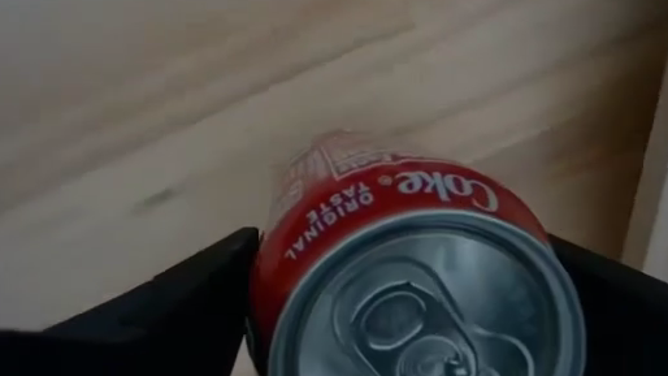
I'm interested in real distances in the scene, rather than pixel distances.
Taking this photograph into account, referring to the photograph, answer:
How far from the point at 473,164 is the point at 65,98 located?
17.1 cm

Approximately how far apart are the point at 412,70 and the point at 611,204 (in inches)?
4.62

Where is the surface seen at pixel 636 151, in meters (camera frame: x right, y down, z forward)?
(0.144, -0.017, 0.191)

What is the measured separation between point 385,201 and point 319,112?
0.365 ft

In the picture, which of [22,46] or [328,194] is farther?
[22,46]

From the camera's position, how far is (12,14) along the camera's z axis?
0.530 feet

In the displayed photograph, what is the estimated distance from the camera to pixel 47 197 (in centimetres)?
17.5

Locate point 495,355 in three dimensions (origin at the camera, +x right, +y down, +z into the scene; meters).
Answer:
(0.029, 0.030, 0.075)

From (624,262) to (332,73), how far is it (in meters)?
0.145

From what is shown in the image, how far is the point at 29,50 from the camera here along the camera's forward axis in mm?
164

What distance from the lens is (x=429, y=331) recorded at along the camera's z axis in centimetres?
7.4

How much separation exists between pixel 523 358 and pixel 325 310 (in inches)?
1.46

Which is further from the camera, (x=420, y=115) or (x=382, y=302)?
(x=420, y=115)

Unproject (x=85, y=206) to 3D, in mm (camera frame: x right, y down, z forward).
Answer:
(-102, 7, 177)

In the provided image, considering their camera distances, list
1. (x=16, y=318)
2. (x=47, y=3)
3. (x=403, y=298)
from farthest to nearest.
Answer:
(x=16, y=318), (x=47, y=3), (x=403, y=298)

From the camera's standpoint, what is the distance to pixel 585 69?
0.183 m

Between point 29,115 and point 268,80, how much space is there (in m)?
0.094

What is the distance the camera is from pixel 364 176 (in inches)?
3.14

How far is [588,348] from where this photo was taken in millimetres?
79

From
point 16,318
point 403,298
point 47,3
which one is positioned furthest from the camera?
point 16,318

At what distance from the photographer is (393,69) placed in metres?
0.177

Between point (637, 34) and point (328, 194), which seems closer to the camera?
point (328, 194)

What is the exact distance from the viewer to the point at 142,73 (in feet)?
0.556
